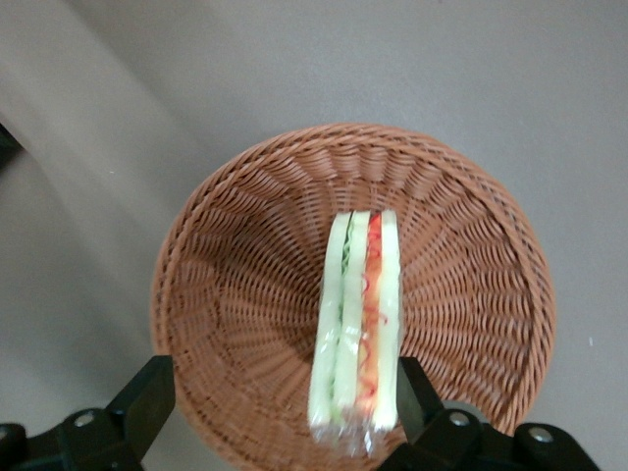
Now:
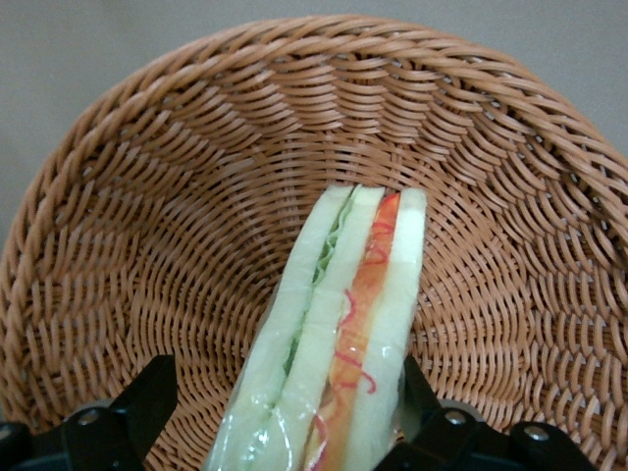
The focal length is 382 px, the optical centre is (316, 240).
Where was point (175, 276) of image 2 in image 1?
[246, 282]
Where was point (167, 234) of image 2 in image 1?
[237, 256]
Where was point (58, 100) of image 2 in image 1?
[156, 182]
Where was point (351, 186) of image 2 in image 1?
[349, 213]
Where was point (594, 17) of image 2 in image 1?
[482, 86]
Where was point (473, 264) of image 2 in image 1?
[431, 248]
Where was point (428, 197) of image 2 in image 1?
[397, 212]
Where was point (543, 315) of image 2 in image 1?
[479, 274]
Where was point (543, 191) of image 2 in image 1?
[459, 201]
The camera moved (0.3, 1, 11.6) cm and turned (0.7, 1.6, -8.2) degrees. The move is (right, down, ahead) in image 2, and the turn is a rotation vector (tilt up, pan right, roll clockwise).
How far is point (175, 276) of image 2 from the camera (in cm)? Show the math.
Same point in image 1: (246, 282)
Lens distortion: small
Without the rotation = (246, 282) rotated by (-0.7, -1.6, 8.2) degrees = (229, 276)
Shift in x = 229 - 175 = 54 px
Pixels from centre = 229 - 316 = -87 px
Depth = (focal length × move right - pixels from centre × move ahead) / shift = (382 × 0.3 - (-87) × 11.6) / 54 = (114.6 - (-1009.2)) / 54 = 1123.8 / 54 = 20.8 cm
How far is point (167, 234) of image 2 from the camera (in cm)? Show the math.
Same point in image 1: (237, 256)
Lens distortion: small
Without the rotation = (237, 256) rotated by (-0.7, -1.6, 8.2) degrees = (224, 249)
Shift in x = 224 - 167 = 57 px
Pixels from centre = 224 - 316 = -92 px
Depth = (focal length × move right - pixels from centre × move ahead) / shift = (382 × 0.3 - (-92) × 11.6) / 57 = (114.6 - (-1067.2)) / 57 = 1181.8 / 57 = 20.7 cm
